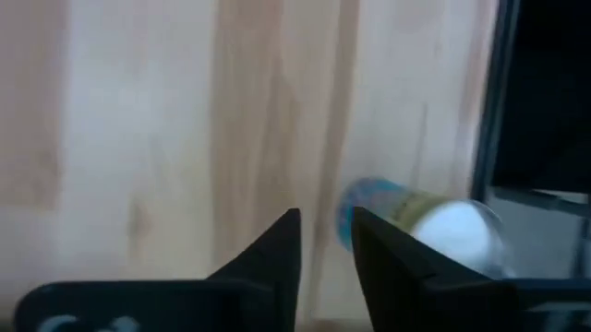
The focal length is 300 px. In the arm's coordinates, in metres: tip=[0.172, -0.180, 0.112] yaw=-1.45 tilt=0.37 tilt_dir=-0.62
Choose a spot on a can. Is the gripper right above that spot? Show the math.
Can: pixel (452, 224)
Where the gripper would land: (265, 178)
Offset right in the picture ≈ 0.097 m
Offset up in the picture ≈ -0.020 m
Picture right, in the arm's axes = (cos(yaw), sin(yaw)) = (cos(-1.45), sin(-1.45)) = (0.121, -0.993)
Picture up, in the arm's axes = (-sin(yaw), cos(yaw)) = (0.993, 0.121)
Move = offset right × picture right + offset up × picture up = 0.097 × (0.121, -0.993) + (-0.020) × (0.993, 0.121) = (-0.008, -0.099) m
New position = tip + move = (0.172, -0.180) + (-0.008, -0.099) = (0.164, -0.279) m
Length of the move = √((-0.008)² + (-0.099)²) = 0.099 m
Lined up (within 0.02 m)? 0.099 ≥ 0.02, so no
